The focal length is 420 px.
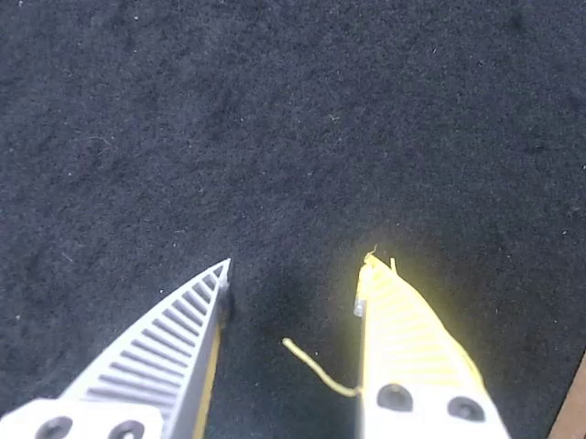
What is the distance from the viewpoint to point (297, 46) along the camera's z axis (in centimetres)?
17.8

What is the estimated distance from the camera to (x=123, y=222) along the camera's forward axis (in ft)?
0.509

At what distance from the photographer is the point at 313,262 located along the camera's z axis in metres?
0.159

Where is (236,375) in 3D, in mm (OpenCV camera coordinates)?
(-16, 57, 148)

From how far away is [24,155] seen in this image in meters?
0.157

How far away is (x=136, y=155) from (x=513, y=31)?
0.178 meters

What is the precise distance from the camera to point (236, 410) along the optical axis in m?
0.145

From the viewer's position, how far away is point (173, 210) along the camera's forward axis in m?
0.158

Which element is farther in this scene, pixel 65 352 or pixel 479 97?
pixel 479 97

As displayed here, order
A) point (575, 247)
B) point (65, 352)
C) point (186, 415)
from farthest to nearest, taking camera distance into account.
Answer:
1. point (575, 247)
2. point (65, 352)
3. point (186, 415)

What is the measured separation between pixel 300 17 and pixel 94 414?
0.168m

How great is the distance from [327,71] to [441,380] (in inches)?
5.25

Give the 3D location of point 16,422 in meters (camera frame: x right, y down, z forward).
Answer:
(-0.043, 0.034, 0.068)

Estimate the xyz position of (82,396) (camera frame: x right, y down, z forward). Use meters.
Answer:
(-0.037, 0.034, 0.078)

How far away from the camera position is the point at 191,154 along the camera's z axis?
16.3cm

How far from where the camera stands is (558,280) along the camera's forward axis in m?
0.170

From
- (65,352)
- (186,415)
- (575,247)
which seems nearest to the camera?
(186,415)

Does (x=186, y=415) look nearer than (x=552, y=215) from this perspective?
Yes

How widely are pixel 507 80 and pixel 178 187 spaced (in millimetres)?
152

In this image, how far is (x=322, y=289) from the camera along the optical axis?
0.158 meters

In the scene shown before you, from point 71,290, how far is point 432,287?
0.134 metres

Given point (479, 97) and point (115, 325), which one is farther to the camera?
point (479, 97)

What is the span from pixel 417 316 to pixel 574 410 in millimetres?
103
